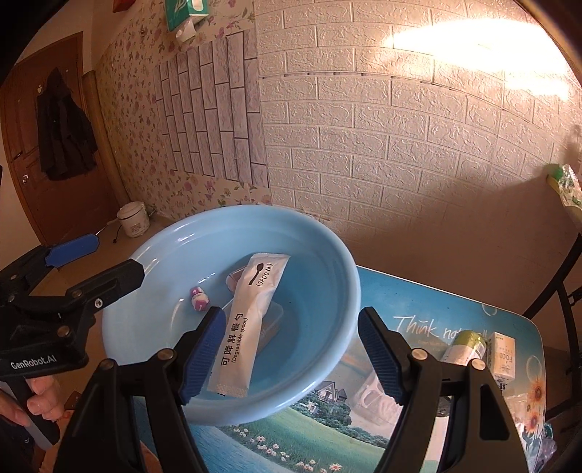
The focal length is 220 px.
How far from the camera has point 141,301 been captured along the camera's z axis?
0.210 metres

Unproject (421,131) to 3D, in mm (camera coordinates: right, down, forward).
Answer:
(327, -298, 433)

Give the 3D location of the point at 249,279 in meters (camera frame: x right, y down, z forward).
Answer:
(-0.047, 0.033, 0.242)

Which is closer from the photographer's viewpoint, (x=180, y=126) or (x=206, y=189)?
(x=180, y=126)

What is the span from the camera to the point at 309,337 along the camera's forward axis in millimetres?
222

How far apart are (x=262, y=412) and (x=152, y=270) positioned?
0.703 ft

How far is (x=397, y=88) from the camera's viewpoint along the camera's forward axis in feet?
1.287

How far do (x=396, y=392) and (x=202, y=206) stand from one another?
118.5cm

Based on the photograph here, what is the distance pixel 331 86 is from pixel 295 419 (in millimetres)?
678

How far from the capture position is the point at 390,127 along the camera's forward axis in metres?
0.470

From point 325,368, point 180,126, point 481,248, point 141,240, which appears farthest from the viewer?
point 141,240

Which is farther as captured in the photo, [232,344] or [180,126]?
[180,126]

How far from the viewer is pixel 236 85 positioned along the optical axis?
0.580 m

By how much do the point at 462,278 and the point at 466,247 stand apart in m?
0.129

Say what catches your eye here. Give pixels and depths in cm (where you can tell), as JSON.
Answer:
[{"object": "blue basin", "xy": [327, 255], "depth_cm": 22.4}, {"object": "small carton", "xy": [504, 357]}, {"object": "white spoon packet", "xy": [251, 328], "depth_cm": 19.5}, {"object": "green bottle", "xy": [467, 346], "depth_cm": 16.2}, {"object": "picture-printed table", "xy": [455, 313], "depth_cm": 24.5}]

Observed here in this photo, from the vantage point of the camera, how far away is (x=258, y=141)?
0.694 meters

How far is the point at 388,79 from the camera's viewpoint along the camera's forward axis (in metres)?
0.389

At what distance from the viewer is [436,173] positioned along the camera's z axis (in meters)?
0.476
